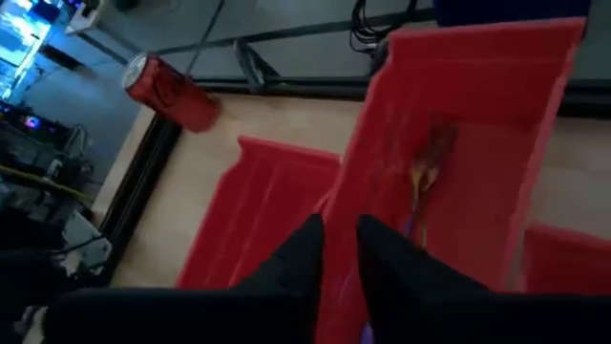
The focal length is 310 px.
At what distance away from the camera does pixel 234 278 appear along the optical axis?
0.270 metres

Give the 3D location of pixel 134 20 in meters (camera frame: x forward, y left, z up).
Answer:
(3.390, 1.911, 1.683)

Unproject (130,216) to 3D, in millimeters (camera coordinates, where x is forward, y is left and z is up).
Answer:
(472, 271, -66)

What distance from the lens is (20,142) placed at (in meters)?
2.942

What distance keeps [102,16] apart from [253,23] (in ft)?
2.888

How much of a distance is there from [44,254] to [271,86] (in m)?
0.402

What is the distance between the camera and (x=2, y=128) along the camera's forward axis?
2980 mm

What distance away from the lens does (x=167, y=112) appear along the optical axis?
16.53 inches

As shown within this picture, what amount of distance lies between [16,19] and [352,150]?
4.845 meters

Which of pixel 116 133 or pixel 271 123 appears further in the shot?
pixel 116 133

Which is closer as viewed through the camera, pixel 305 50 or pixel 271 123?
pixel 271 123

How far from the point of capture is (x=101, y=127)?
288.8 centimetres

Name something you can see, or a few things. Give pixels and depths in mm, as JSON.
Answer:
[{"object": "red can", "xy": [172, 91], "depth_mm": 406}]

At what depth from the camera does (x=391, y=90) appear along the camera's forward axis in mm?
203

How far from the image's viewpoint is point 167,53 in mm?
2684

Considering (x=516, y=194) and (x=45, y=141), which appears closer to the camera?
(x=516, y=194)

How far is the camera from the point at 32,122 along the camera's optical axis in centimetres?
317.7

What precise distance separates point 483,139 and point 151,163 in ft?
1.498
